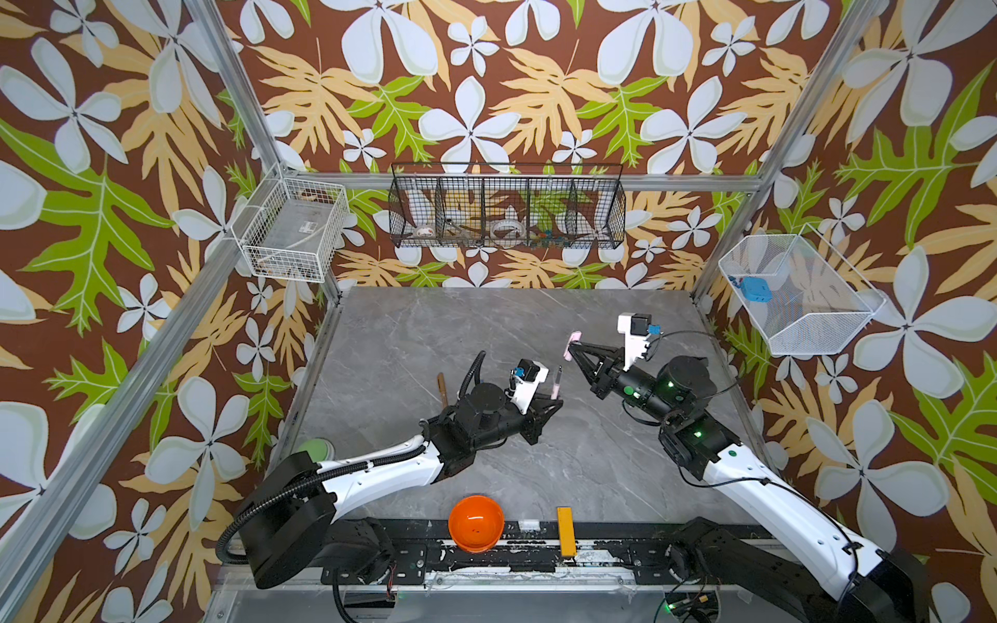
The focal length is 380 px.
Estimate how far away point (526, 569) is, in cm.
75.5
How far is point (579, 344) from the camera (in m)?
0.683
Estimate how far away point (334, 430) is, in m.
0.937
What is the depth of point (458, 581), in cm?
74.4
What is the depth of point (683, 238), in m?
1.104
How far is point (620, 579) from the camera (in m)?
0.738
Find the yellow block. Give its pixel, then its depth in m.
(565, 522), 0.799 m
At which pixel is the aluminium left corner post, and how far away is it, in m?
(259, 124), 0.837 m
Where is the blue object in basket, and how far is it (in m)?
(754, 288), 0.869 m
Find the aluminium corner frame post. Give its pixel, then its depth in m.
(843, 48), 0.727 m
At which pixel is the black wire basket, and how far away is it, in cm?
(441, 204), 98.4 cm
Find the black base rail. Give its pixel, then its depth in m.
(523, 550), 0.777 m
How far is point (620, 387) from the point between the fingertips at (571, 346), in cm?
11.4
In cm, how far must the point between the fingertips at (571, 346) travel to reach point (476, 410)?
22.0
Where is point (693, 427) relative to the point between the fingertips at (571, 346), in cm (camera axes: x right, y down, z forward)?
16.0, 11.7, -11.8
